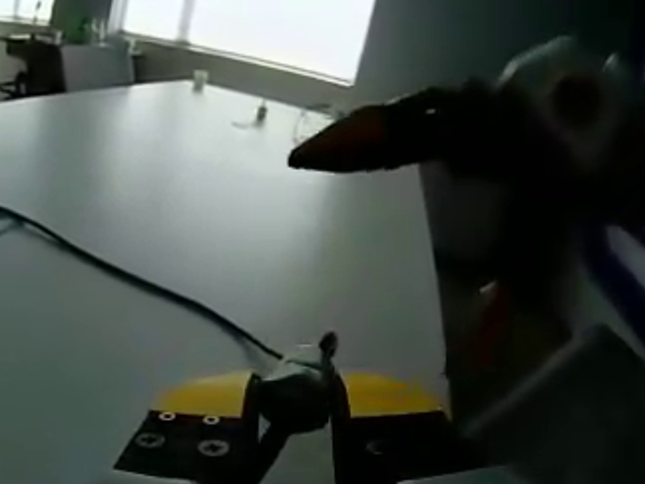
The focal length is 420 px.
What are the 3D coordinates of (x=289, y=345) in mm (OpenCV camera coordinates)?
(-33, 108, 431)

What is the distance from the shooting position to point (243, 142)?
1123 mm

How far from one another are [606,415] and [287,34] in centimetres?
253.2

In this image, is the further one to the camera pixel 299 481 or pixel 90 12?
pixel 90 12

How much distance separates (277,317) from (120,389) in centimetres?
20.1

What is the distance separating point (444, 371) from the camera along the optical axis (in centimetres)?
45.4

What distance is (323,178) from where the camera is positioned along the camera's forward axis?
100.4 cm

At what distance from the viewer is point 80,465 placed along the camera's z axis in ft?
0.765

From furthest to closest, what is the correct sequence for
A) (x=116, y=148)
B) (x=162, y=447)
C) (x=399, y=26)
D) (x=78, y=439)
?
1. (x=399, y=26)
2. (x=116, y=148)
3. (x=78, y=439)
4. (x=162, y=447)

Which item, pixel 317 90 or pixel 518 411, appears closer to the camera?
pixel 518 411

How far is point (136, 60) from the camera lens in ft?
8.360

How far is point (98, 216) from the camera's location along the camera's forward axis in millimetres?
548

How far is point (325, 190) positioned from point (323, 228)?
0.687ft

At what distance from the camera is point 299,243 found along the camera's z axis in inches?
25.60

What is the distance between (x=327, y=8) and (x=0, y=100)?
8.671 feet

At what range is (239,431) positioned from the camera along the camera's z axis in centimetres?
8.7

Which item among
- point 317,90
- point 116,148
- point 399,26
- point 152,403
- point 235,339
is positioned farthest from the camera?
point 317,90

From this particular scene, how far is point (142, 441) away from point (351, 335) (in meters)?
0.407

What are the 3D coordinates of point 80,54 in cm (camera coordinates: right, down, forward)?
(-92.5, -69.4, 130.6)

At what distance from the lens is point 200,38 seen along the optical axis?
2.462 meters

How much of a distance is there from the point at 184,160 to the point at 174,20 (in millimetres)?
2181

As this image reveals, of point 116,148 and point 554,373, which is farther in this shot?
point 116,148

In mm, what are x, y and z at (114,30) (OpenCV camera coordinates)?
(-1523, -1516, 2541)
